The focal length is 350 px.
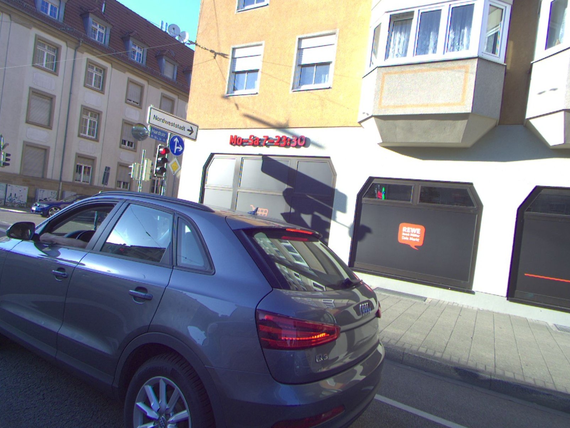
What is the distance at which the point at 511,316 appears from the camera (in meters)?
7.56

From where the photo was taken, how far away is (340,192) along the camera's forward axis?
32.1 feet

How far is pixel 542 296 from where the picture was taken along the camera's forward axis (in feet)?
24.7

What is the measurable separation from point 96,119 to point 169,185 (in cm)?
819

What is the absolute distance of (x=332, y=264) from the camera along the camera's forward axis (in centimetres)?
254

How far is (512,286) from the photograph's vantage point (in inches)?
307

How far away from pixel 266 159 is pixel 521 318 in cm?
763

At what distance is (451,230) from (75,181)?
26104 mm

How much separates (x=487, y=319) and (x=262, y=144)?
744 cm

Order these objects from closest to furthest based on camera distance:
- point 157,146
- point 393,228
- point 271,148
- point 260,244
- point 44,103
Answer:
point 260,244, point 393,228, point 271,148, point 44,103, point 157,146

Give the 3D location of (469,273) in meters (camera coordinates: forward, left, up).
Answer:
(8.22, -4.28, -1.33)

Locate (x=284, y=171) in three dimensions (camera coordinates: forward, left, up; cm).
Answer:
(1076, 3, 125)

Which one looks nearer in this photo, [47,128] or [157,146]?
[47,128]

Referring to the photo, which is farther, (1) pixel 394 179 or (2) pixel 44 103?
(2) pixel 44 103

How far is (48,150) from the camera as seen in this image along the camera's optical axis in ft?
78.1

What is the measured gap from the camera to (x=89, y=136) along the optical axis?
26.5m

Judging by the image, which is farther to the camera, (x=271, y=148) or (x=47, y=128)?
(x=47, y=128)

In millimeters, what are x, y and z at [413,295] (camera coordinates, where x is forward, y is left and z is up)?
(8562, -3136, -1916)

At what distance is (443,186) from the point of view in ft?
28.2

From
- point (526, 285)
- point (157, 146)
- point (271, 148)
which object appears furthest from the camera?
point (157, 146)

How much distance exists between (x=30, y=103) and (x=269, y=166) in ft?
68.2

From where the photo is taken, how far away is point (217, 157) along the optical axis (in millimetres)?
12079

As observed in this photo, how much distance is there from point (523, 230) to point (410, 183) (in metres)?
2.60
